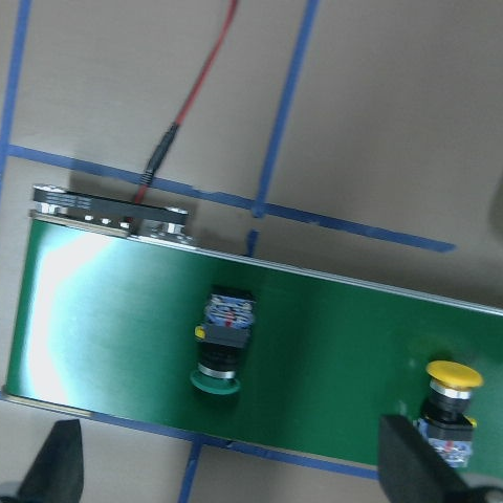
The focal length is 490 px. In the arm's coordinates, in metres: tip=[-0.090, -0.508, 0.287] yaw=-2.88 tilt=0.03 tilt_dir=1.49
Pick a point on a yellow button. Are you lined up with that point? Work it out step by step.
Yellow button: pixel (454, 374)
Spot straight below the gripper: (209, 285)
Offset right in the picture ≈ 0.188 m
Offset up in the picture ≈ -0.070 m
Picture right, in the arm's axes = (cos(yaw), sin(yaw)) = (cos(-2.88), sin(-2.88)) = (-0.966, -0.259)
Picture up, in the arm's axes = (-sin(yaw), cos(yaw)) = (0.259, -0.966)
Move = offset right · picture right + offset up · picture up = 0.188 · (-0.966, -0.259) + (-0.070) · (0.259, -0.966) = (-0.200, 0.019) m
Goal = tip + move = (-0.090, -0.508) + (-0.200, 0.019) = (-0.290, -0.489) m
Length of the move = √((-0.200)² + 0.019²) = 0.201 m
Lined up (within 0.02 m)? 0.201 ≥ 0.02, so no
